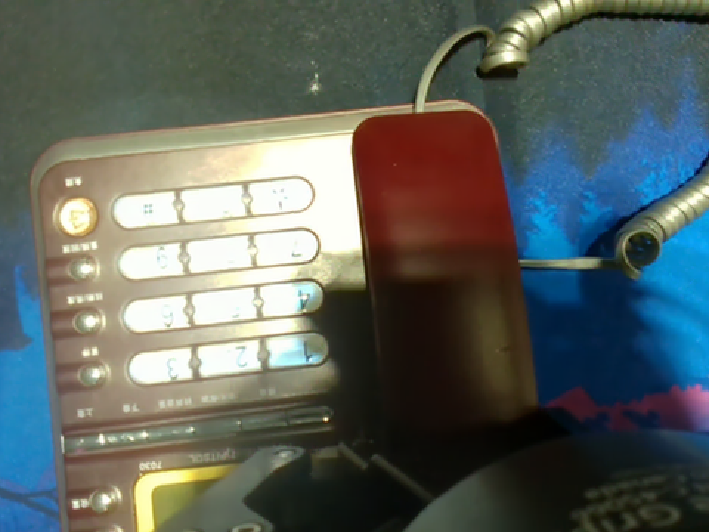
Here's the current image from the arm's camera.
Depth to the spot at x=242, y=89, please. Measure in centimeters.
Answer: about 26.2 cm
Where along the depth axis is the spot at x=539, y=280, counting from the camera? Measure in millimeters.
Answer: about 276 mm
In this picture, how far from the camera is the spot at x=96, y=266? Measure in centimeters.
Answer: about 23.6 cm
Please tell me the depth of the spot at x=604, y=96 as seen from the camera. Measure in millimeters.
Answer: about 270 mm
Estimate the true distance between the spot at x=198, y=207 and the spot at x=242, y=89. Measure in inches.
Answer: about 2.2 in
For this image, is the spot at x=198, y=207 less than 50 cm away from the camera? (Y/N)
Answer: Y
